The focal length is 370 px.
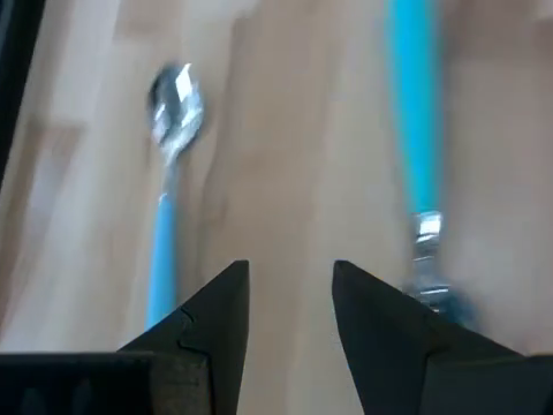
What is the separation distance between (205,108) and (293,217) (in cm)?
7.6

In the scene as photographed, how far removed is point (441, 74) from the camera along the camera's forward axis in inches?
7.13

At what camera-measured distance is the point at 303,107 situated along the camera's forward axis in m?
0.19

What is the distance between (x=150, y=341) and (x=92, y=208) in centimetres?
16.7

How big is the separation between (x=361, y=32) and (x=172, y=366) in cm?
19.2

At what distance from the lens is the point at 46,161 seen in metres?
0.21

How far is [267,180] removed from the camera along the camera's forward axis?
0.19 meters

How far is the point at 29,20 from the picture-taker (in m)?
0.22

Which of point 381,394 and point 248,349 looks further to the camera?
point 248,349

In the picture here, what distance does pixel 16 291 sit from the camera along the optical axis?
0.21 metres

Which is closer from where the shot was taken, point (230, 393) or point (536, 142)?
point (230, 393)

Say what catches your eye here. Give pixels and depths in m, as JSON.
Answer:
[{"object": "light-blue spoon", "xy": [169, 173], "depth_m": 0.199}, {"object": "teal-handled spoon", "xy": [419, 150], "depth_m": 0.174}]

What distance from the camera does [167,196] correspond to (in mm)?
197

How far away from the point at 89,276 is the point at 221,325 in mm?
163

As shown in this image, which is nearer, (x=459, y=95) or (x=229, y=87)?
(x=459, y=95)

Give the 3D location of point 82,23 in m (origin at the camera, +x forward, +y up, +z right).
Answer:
(0.223, 0.113, -0.119)

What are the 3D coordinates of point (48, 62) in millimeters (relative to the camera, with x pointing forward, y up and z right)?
(223, 90, -141)

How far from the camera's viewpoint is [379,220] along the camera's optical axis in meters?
0.18
